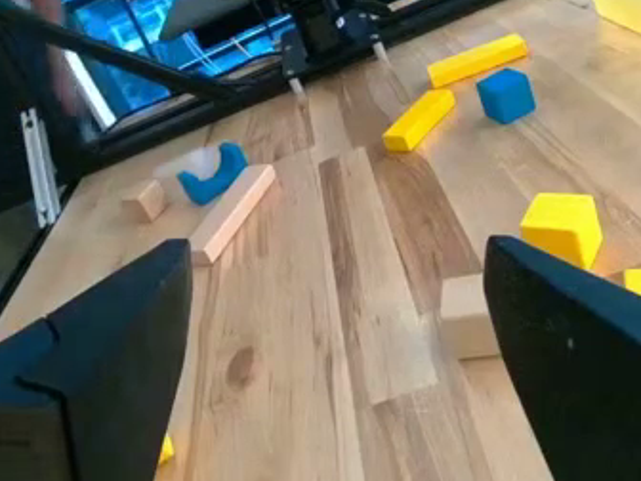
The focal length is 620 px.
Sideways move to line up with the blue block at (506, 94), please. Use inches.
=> 6.2 inches to the right.
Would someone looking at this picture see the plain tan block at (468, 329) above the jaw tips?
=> No.
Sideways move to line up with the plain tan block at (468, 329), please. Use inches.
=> 3.0 inches to the right.
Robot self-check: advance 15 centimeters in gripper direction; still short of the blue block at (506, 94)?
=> Yes.
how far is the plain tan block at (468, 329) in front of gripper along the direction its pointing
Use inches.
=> 6.0 inches.
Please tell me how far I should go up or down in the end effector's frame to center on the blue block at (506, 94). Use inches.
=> 2.6 inches down.
